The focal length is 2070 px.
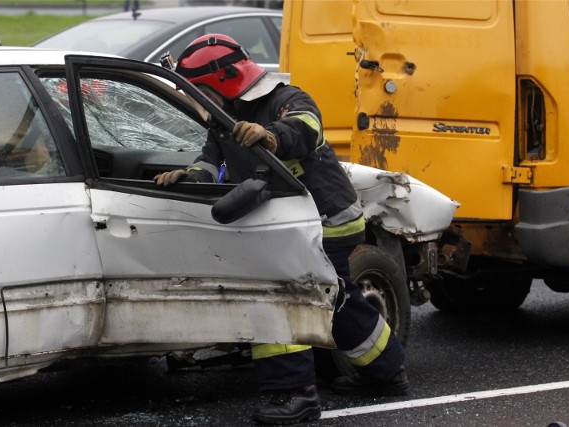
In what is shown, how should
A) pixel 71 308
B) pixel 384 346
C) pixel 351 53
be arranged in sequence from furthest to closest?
pixel 351 53 → pixel 384 346 → pixel 71 308

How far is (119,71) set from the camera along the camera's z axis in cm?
841

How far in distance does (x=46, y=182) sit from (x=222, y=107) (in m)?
1.10

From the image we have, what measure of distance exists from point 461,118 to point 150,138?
226 cm

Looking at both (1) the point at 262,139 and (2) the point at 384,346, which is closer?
(1) the point at 262,139

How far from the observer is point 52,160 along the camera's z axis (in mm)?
7906

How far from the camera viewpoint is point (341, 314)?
30.0 ft

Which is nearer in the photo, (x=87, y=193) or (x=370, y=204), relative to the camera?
(x=87, y=193)

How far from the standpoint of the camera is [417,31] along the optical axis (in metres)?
10.6

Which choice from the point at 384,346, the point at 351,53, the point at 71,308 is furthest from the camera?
the point at 351,53

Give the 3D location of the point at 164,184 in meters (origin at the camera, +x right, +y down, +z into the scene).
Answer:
(-0.46, -0.11, 7.89)

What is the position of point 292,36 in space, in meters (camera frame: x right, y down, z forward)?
(0.05, -1.03, 12.10)

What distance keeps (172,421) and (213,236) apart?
122 centimetres

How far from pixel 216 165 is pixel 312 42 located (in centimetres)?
336

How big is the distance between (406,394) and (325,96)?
2.65 m

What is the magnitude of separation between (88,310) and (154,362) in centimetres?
285

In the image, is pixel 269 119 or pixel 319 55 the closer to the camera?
pixel 269 119

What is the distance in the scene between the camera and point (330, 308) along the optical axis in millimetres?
8185

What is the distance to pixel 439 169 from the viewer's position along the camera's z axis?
10765mm

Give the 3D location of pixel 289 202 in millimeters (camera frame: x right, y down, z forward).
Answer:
(19, -43, 8045)

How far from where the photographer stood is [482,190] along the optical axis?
424 inches

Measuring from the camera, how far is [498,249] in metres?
11.2

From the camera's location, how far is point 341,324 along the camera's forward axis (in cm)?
917
